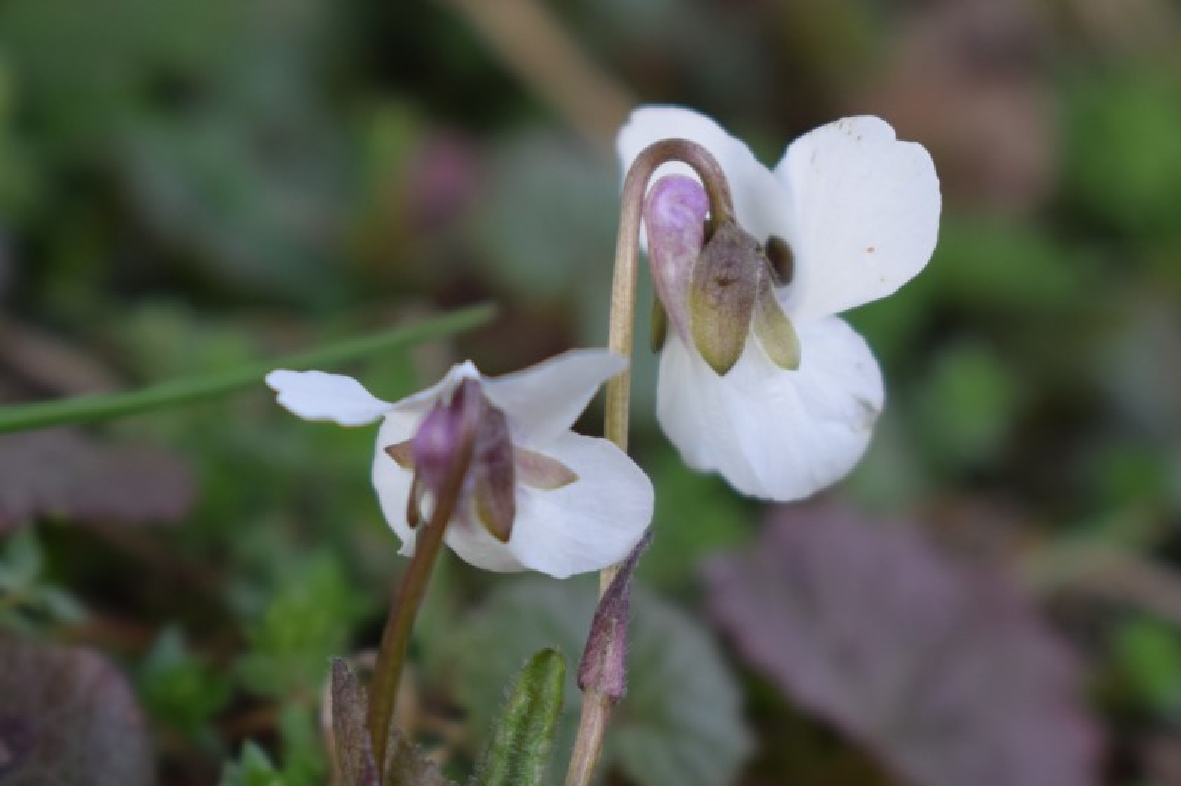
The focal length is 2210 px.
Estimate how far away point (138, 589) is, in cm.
13.4
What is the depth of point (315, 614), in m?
0.120
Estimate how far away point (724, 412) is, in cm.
10.3
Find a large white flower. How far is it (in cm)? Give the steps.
Pixel: (821, 273)
Opposite edges: (754, 494), (815, 131)
Apparent size = √((815 − 754)² + (494 − 131)²) = 368 px
Real size ≈ 1.7 cm
Distance = focal length × real size ÷ apparent size = 2210 × 1.7 ÷ 368 = 10.2 cm
